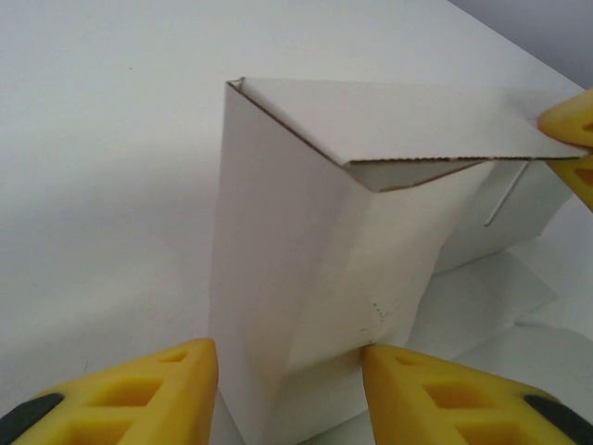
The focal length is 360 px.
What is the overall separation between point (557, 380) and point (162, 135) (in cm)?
24.4

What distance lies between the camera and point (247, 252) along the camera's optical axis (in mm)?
84

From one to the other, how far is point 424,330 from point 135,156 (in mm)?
167

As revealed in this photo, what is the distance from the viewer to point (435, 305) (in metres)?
0.188

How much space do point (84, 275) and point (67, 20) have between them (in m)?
0.187

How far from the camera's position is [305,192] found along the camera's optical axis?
0.207ft

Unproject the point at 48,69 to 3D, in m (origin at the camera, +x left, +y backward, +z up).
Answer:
(0.135, -0.198, 0.084)

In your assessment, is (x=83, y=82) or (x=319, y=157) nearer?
(x=319, y=157)

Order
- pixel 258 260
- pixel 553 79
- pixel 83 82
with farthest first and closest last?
pixel 553 79 > pixel 83 82 > pixel 258 260

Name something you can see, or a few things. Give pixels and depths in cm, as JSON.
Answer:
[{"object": "paper box", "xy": [306, 232], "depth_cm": 6.6}]

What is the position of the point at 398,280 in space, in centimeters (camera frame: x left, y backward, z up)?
(-2.4, -8.3, -1.3)

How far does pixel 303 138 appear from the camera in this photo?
0.201 ft

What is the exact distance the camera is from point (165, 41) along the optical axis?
253mm

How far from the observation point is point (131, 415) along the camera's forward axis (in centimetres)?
5.9

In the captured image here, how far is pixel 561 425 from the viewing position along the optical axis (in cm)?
5.6

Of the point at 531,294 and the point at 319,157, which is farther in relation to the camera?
the point at 531,294

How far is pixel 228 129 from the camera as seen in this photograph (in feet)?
0.252

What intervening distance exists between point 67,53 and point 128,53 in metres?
0.035
